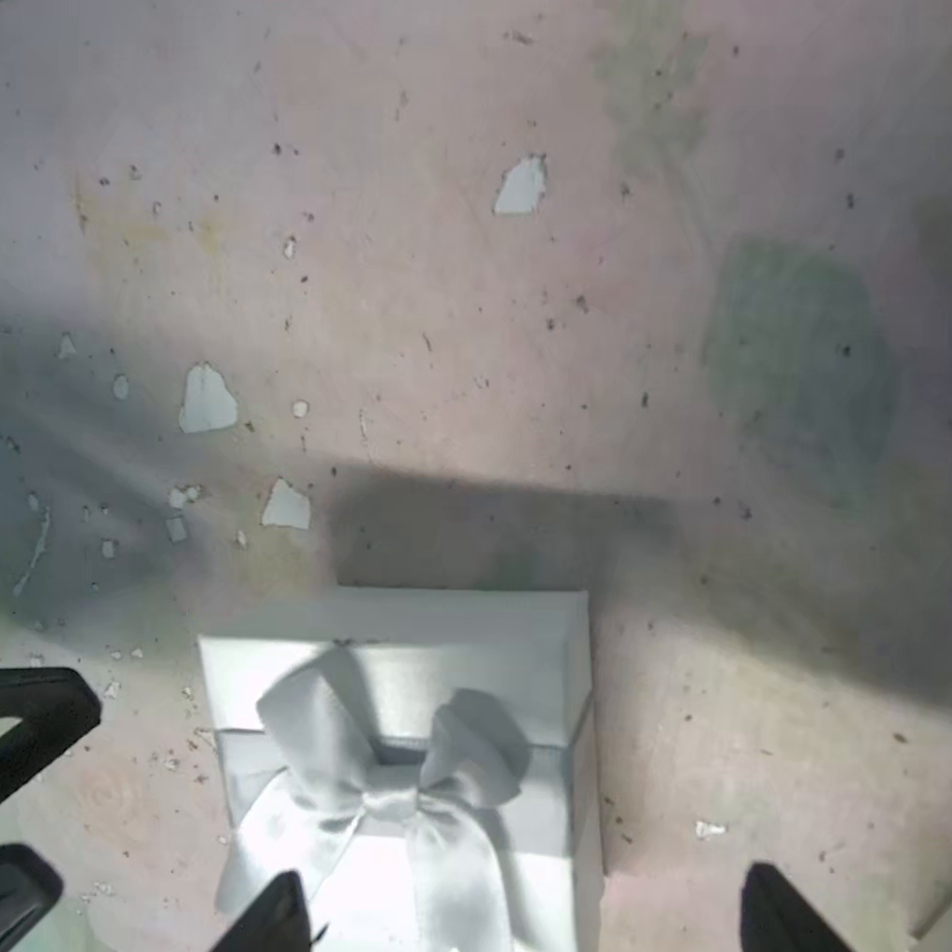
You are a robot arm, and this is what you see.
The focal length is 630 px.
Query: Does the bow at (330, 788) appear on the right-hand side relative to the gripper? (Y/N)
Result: N
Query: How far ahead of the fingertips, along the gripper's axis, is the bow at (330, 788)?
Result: About 2.9 cm, forward only.
